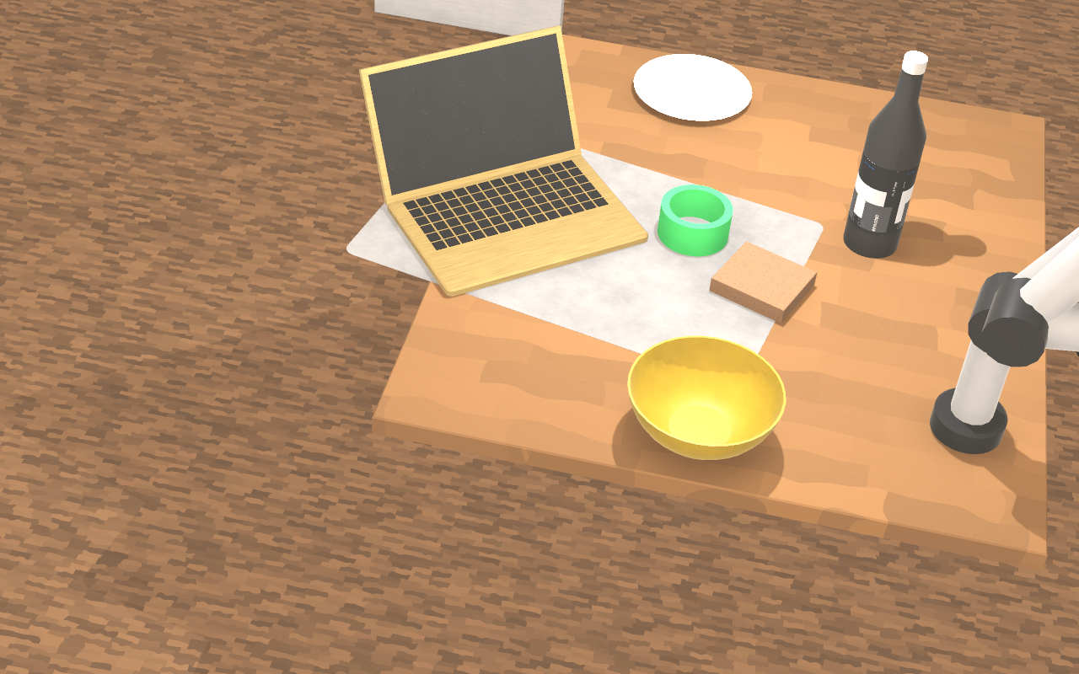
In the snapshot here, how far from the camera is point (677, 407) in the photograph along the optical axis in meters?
2.068

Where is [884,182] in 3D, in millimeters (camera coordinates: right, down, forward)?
(457, -205, 2231)

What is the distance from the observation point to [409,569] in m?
2.687

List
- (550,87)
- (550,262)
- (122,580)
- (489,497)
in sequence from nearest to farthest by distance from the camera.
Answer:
1. (550,262)
2. (550,87)
3. (122,580)
4. (489,497)

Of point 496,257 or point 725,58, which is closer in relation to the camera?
point 496,257

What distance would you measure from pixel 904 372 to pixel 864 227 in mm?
241

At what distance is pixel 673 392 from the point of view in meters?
2.075

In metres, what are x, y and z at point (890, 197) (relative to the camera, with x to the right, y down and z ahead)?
(0.468, -0.186, 2.245)

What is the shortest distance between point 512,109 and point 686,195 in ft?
0.904

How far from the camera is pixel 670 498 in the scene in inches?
111.62

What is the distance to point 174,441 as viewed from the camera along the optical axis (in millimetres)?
2862

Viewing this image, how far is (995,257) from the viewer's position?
2.335 m

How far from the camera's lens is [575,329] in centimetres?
216.8

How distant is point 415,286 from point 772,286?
1119 mm

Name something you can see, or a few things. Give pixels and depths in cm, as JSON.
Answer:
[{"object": "bottle", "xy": [888, 167], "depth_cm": 221.4}, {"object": "box", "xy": [763, 281], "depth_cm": 222.6}]

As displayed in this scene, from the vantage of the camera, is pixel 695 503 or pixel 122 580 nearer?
pixel 122 580

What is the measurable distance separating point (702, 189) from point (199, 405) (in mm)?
1064

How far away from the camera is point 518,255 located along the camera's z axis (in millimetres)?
2253
